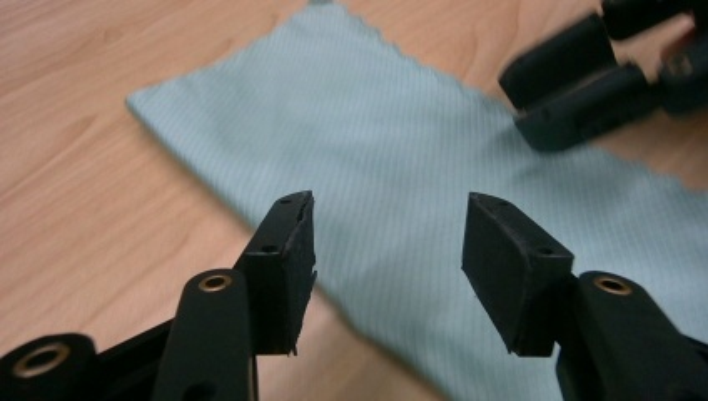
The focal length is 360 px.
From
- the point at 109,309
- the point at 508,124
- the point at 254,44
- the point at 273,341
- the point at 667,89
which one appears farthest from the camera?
the point at 254,44

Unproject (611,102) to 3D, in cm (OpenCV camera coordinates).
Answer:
(8.5, -3.3, 11.9)

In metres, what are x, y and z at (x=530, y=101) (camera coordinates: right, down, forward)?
(0.074, -0.042, 0.153)

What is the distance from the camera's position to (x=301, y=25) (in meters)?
0.214

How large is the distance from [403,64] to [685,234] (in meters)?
0.143

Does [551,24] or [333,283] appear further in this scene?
[551,24]

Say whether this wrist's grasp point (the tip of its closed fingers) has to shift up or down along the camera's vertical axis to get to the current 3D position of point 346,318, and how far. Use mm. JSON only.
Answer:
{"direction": "down", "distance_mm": 33}

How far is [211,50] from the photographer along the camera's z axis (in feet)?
0.674

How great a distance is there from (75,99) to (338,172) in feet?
0.486

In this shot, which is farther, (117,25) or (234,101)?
(117,25)

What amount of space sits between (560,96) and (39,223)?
21.1 centimetres

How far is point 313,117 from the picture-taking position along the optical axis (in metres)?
0.175

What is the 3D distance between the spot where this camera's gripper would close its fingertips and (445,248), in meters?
0.035

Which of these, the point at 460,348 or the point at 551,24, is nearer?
the point at 460,348

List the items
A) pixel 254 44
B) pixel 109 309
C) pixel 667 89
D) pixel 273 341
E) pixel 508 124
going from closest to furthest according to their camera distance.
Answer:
1. pixel 273 341
2. pixel 667 89
3. pixel 109 309
4. pixel 508 124
5. pixel 254 44

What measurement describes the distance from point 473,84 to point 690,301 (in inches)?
4.88

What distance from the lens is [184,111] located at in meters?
0.175

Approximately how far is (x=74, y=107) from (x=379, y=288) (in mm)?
181

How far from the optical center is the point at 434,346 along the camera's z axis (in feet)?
0.391

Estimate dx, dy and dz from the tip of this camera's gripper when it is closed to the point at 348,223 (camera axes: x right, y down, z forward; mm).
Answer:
(-12, 1, 30)

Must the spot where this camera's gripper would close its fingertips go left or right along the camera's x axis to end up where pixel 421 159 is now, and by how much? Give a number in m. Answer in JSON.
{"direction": "right", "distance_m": 0.020}

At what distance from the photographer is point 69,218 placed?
15.0cm

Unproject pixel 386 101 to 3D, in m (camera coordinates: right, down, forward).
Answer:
(0.016, -0.049, 0.179)

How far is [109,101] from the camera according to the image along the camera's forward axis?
18.7cm

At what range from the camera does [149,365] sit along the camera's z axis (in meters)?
0.065

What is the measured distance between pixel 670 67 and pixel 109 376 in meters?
0.159

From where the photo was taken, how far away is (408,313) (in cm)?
12.5
